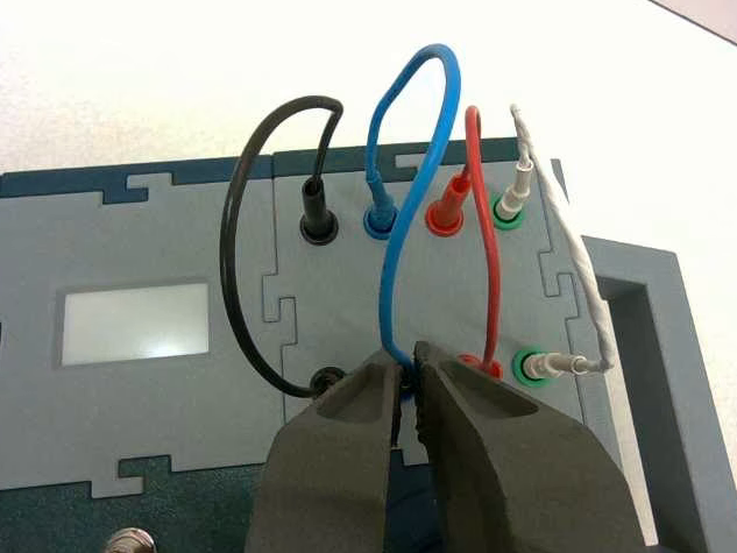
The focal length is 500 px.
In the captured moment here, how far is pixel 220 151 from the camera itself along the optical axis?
0.923 feet

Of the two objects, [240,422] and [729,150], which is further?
[729,150]

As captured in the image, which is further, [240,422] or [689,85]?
[689,85]

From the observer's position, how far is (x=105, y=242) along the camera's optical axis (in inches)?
6.99

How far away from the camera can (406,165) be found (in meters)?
0.19

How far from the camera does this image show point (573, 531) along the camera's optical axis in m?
0.07

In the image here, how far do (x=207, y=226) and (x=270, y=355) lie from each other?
52 mm

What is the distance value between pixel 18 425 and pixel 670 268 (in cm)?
23.1

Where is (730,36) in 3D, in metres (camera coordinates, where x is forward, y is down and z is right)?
(0.310, -0.155, 0.233)

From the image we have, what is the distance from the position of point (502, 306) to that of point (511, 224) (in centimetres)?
3.1

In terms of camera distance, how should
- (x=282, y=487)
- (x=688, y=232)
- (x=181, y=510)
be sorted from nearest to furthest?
(x=282, y=487), (x=181, y=510), (x=688, y=232)

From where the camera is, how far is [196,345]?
17.0 cm

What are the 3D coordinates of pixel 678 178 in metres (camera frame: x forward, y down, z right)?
(0.284, -0.057, 0.182)

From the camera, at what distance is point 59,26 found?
299 millimetres

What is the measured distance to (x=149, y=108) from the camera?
0.941 feet

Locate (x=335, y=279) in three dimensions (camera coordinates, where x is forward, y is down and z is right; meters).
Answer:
(0.175, 0.001, -0.011)

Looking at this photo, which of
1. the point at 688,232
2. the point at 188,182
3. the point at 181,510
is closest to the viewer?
the point at 181,510

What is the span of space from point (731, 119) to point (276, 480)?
1.143 feet

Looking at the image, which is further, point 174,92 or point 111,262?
point 174,92

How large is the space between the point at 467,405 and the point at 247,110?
246 millimetres

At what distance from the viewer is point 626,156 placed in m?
0.29

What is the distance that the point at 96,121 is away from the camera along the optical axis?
284 mm

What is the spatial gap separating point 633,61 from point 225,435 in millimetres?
316
